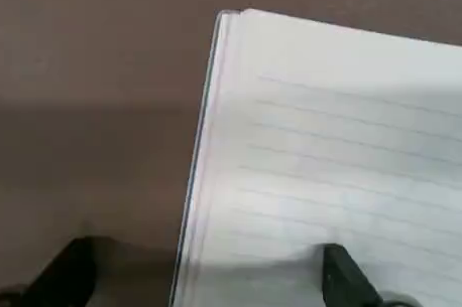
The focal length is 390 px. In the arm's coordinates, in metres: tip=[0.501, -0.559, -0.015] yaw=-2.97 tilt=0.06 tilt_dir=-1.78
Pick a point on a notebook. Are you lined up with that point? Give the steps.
Notebook: pixel (398, 149)
Going straight down, the gripper lands at: (211, 245)
Error right in the image ≈ 0.066 m
Error up in the image ≈ 0.041 m
Image right, in the arm's axes = (cos(yaw), sin(yaw)) = (cos(-2.97), sin(-2.97)) = (-0.985, -0.171)
Image up, in the arm's axes = (-sin(yaw), cos(yaw)) = (0.171, -0.985)
Move = error right × image right + error up × image up = 0.066 × (-0.985, -0.171) + 0.041 × (0.171, -0.985) = (-0.058, -0.052) m
New position = tip + move = (0.501, -0.559) + (-0.058, -0.052) = (0.443, -0.611) m
Distance to move = √((-0.058)² + (-0.052)²) = 0.078 m
Lined up (within 0.02 m)? 0.078 ≥ 0.02, so no
